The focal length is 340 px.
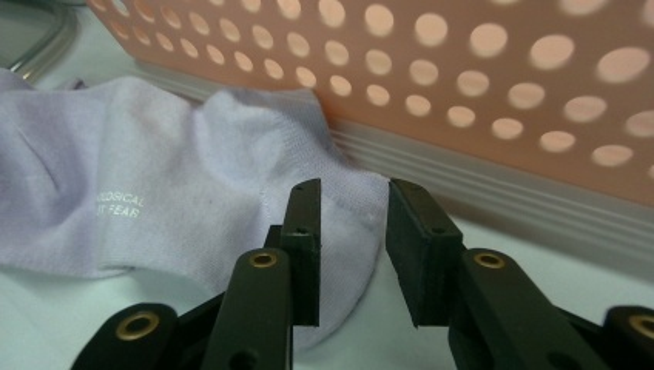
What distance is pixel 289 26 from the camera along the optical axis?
0.112 metres

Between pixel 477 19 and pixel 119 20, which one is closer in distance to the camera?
pixel 477 19

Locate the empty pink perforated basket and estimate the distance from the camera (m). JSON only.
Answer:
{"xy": [480, 79], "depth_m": 0.097}

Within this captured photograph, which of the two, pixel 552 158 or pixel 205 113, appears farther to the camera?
pixel 205 113

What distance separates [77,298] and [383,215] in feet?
0.382

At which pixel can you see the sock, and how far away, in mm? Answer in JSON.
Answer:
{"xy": [156, 176], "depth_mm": 118}

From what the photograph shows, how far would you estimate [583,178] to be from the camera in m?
0.113

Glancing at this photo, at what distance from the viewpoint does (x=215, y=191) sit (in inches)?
4.58

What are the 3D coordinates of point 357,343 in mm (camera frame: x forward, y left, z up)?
(106, -10, -50)

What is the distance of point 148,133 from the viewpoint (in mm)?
125

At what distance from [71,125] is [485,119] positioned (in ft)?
0.524

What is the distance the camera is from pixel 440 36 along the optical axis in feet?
0.296

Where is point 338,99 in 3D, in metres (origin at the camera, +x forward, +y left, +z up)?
(0.134, -0.005, 0.035)

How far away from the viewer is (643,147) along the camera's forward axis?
0.092m

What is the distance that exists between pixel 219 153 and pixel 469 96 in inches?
3.57

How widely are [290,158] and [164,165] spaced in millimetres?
46

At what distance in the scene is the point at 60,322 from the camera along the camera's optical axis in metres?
0.119

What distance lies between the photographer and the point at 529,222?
0.119 metres

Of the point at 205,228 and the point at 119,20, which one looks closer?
the point at 205,228
